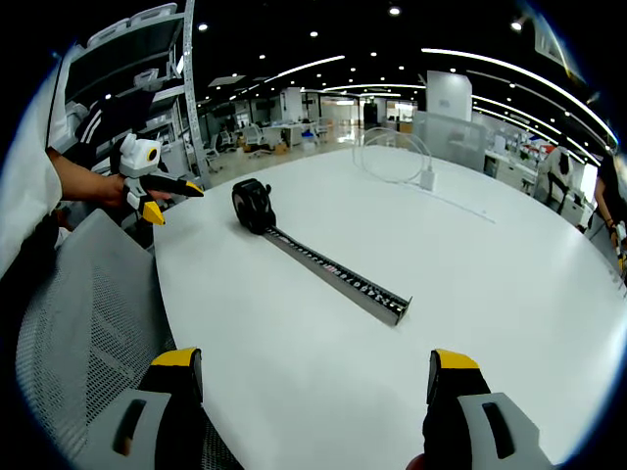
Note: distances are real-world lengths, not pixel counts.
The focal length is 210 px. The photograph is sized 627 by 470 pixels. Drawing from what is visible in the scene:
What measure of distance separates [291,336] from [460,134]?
1.305 m

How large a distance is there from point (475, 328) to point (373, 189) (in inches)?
14.28

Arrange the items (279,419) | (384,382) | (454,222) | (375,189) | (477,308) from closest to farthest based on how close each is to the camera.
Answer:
1. (279,419)
2. (384,382)
3. (477,308)
4. (454,222)
5. (375,189)

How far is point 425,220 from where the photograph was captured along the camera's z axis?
0.329 metres

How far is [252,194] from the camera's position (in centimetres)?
31.1

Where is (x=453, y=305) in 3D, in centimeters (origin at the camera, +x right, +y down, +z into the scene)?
(15.2, 6.4, 19.0)

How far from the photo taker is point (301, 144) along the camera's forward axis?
14.302 feet

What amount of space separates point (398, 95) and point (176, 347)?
271.87 inches

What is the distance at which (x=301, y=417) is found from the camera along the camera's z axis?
0.398 feet

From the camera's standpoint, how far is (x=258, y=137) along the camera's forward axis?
4.225 meters

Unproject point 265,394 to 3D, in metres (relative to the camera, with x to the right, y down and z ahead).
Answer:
(-0.042, 0.120, 0.137)

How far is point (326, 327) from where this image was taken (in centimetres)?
19.0

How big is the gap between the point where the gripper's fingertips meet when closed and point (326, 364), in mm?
50

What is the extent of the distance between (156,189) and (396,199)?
1.584 ft

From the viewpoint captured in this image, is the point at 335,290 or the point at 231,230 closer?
the point at 335,290

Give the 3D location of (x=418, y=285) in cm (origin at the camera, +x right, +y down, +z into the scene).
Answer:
(11.9, 4.3, 22.0)

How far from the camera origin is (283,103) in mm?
4734

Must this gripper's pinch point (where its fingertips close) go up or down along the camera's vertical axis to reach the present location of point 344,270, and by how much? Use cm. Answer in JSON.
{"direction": "up", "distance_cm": 3.6}

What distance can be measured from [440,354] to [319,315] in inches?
5.13

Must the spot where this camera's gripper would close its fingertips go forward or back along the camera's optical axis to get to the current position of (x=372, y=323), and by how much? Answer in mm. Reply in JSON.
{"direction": "forward", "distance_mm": 63}

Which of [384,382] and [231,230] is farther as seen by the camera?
[231,230]

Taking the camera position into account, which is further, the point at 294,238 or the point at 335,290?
the point at 294,238

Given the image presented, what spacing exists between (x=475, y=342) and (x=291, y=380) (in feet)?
0.601

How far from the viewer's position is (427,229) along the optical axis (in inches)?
12.10

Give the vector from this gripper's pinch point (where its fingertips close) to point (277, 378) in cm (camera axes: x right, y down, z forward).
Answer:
(-3.7, 4.8, 2.4)

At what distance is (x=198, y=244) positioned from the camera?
32.3cm

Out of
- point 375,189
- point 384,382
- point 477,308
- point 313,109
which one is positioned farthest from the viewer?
point 313,109
